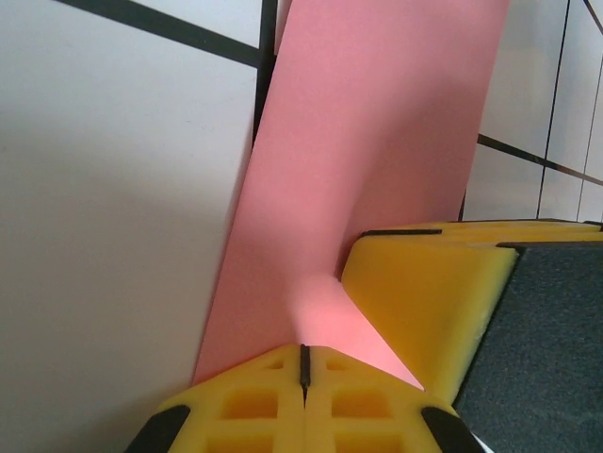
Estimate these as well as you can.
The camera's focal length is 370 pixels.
Operator: Please report the distance between the lens and pixel 561,307.
Robot: 7.0 centimetres
Operator: What's the camera depth reading for the paper at pixel 377,142?
Robot: 10.6 centimetres
Operator: Need the farther of pixel 126,85 and pixel 508,183 from the camera.
Robot: pixel 508,183
Operator: How far is pixel 173,290 from where the picture was taken?
Robot: 7.1 centimetres
Operator: Work out how far pixel 189,397 is from the camera's viewpoint.
Robot: 6.7 centimetres
Operator: Depth reading at pixel 279,175?
Robot: 8.5 centimetres
Operator: Can you measure pixel 173,290 to the paper at pixel 377,142?
Robot: 6.9 centimetres
